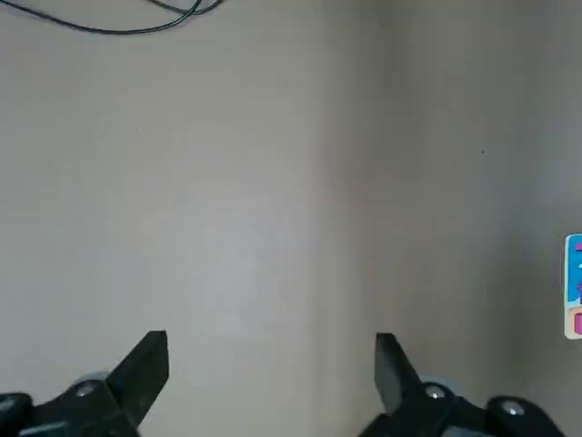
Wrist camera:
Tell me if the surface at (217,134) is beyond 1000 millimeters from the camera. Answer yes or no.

No

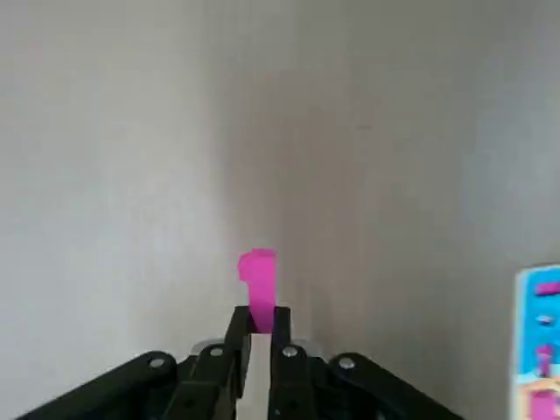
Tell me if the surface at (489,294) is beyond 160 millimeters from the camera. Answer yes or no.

Yes

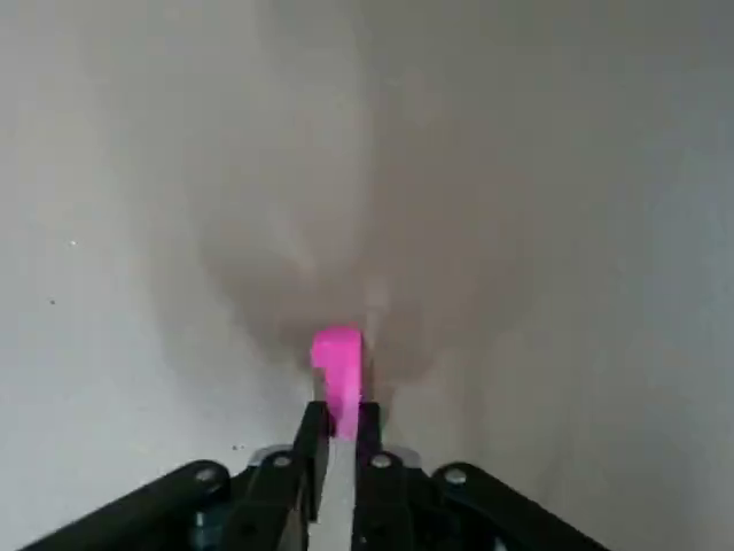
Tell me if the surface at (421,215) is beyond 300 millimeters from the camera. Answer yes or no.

No

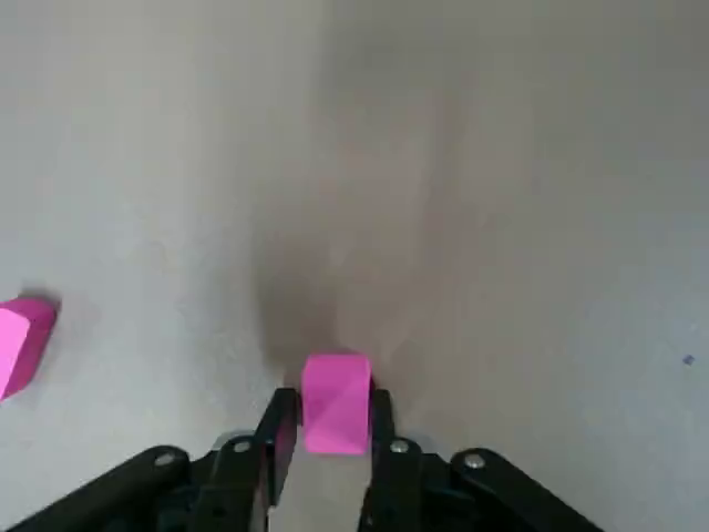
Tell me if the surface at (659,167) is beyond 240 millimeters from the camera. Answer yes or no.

No

